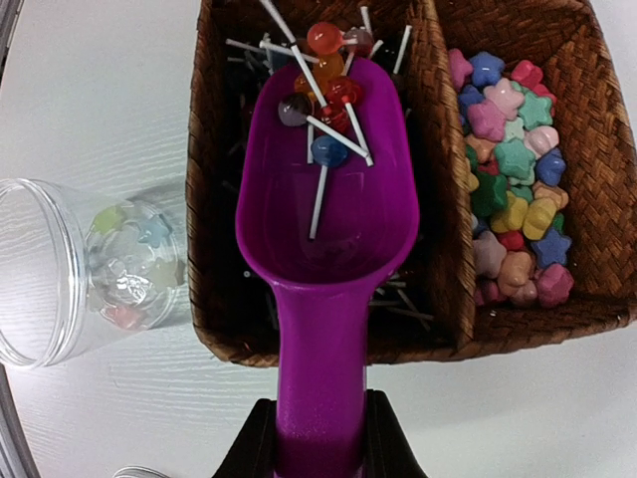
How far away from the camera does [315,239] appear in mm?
125

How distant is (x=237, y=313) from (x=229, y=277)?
0.017 m

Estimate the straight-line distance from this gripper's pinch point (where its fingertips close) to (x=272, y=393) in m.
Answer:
0.109

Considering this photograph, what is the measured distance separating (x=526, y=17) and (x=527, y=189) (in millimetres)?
95

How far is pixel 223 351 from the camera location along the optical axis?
112 mm

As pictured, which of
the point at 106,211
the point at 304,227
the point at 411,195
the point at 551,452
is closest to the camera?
the point at 411,195

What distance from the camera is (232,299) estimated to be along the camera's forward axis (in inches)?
5.72

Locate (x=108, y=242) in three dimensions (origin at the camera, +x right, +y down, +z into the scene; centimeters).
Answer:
(-9.2, 0.1, 13.7)

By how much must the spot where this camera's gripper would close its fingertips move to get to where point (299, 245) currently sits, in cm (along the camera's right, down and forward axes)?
(-0.4, -5.0, 3.0)

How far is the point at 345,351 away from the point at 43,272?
256 mm

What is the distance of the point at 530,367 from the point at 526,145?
0.444ft

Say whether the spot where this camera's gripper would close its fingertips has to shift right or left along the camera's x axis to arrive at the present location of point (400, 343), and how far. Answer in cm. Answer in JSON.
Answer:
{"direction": "right", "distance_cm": 3.4}

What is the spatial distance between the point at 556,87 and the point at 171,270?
25.8 centimetres

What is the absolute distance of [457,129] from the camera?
0.109 m

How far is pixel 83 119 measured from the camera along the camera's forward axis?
0.211m

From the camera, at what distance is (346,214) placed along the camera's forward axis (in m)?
0.126

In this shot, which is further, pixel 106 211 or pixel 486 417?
pixel 486 417

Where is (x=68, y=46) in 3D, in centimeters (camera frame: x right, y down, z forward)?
(-21.8, -17.3, 21.8)

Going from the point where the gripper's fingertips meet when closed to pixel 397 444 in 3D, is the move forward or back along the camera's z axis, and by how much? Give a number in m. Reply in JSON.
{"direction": "back", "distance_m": 0.029}

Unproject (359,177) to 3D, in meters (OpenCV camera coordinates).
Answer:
(0.018, -0.024, 0.128)

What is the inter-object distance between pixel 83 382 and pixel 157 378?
0.242 ft

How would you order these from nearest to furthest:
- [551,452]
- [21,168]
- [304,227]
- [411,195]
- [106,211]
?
[411,195] → [304,227] → [106,211] → [551,452] → [21,168]

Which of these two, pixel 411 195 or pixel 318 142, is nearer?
pixel 411 195

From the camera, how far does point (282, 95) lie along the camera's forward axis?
0.133 metres

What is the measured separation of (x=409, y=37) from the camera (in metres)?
0.142

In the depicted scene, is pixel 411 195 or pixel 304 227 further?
pixel 304 227

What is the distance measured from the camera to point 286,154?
0.426ft
